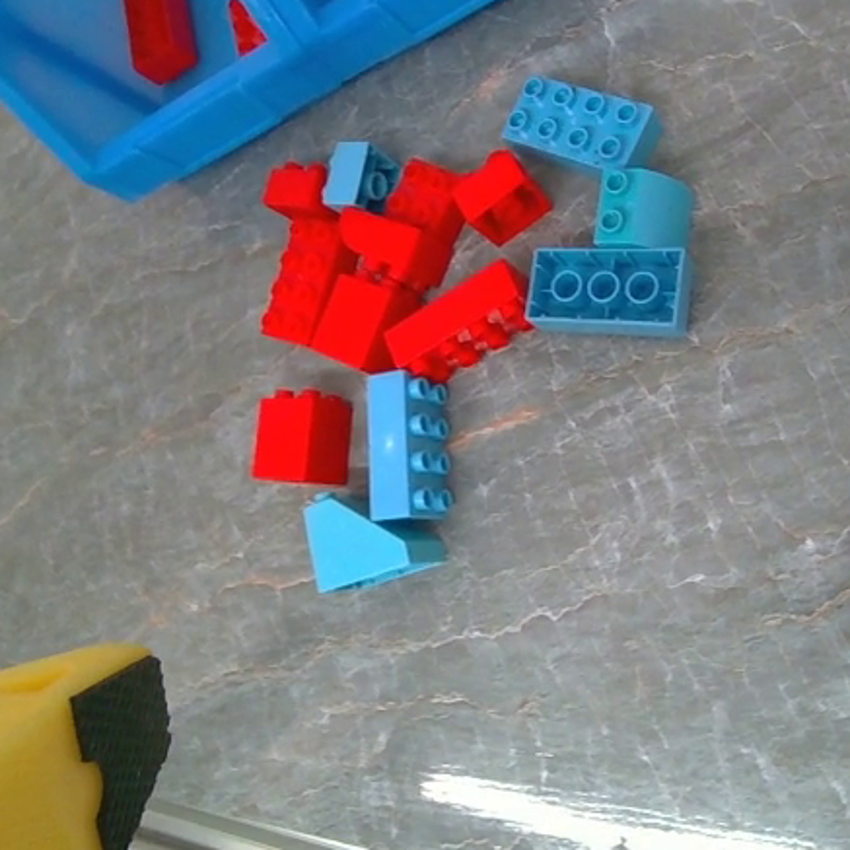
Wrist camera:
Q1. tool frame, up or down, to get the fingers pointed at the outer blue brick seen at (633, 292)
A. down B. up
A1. A

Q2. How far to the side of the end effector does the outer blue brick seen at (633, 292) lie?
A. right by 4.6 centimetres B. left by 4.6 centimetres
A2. A

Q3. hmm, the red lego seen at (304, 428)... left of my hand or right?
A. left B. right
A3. A

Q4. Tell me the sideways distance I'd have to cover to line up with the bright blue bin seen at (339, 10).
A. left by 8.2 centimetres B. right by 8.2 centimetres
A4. A

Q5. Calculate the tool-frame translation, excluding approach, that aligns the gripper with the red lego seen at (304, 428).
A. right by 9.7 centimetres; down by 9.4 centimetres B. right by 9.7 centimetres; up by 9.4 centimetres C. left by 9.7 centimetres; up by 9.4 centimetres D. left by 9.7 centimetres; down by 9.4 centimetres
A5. D

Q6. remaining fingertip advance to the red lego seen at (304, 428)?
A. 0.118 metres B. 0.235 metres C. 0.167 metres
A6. B

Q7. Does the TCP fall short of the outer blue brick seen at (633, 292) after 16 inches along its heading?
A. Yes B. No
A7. B

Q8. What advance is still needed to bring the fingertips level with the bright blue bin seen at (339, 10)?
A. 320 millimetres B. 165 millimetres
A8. A

